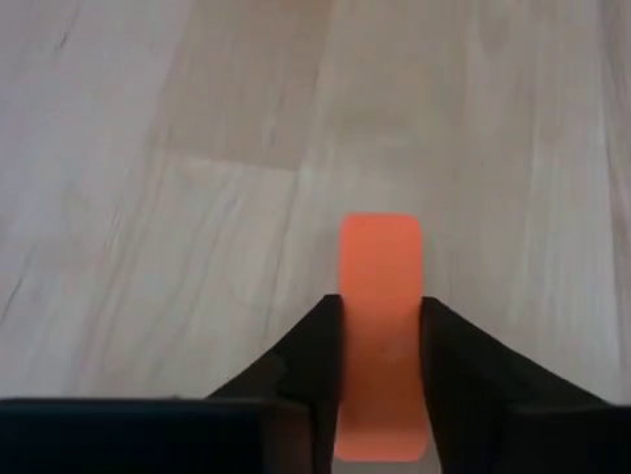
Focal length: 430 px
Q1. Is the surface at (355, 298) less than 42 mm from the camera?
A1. No

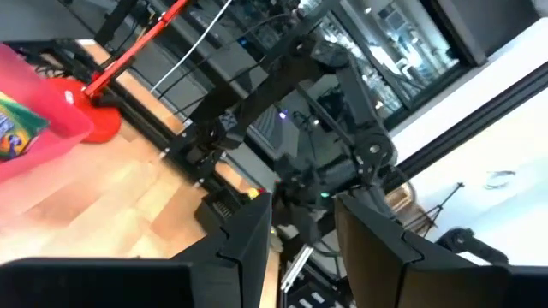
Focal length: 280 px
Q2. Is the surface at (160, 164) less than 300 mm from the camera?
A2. No

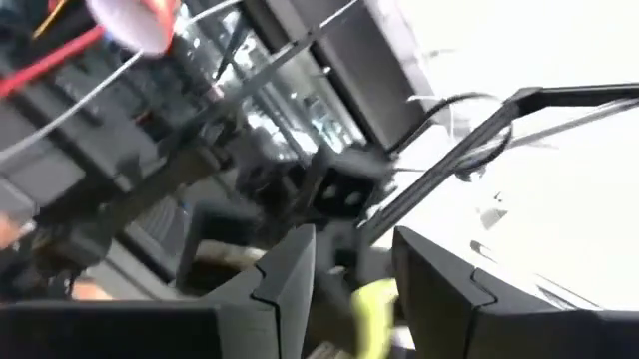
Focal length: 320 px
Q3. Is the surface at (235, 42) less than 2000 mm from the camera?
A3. No

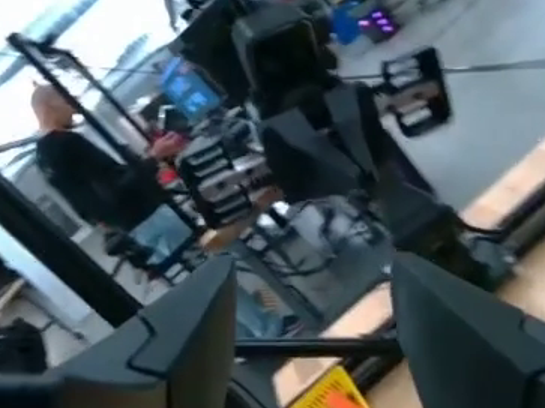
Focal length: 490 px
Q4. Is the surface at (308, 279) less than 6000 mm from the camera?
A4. Yes

